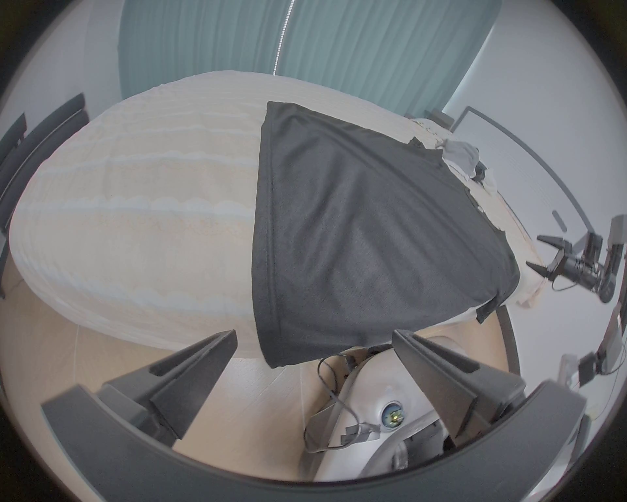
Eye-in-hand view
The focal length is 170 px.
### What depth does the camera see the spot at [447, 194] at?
29.7cm

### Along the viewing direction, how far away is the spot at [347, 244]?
13.7cm

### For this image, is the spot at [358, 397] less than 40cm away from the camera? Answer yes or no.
yes

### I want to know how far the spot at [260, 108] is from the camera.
27.0cm

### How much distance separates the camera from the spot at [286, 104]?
26.4cm

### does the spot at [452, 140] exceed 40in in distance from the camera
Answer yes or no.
no

